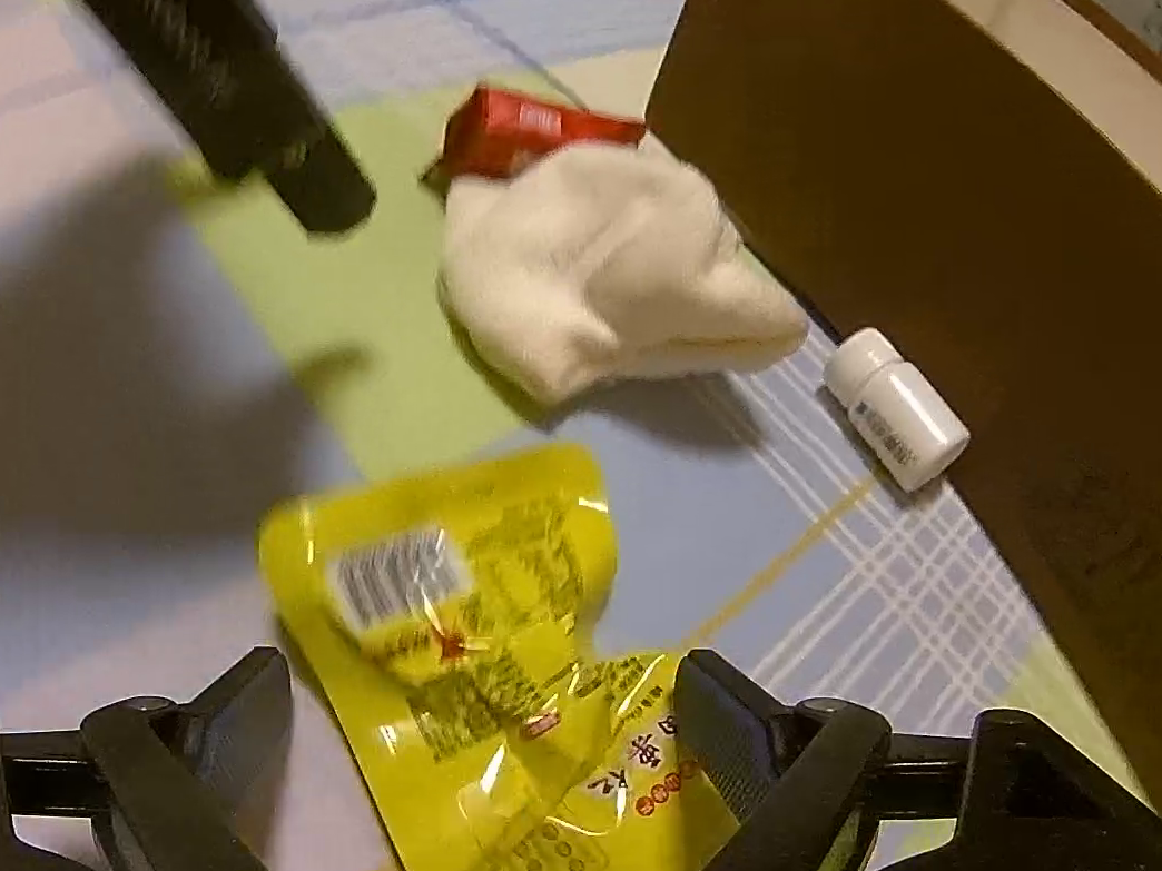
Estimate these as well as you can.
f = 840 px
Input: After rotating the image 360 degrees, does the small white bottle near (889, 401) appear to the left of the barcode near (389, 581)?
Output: no
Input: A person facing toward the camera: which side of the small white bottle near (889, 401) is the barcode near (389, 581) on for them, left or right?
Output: right
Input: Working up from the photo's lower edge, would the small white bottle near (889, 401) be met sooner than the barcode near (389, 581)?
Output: no
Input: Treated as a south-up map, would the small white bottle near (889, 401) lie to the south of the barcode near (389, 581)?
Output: yes
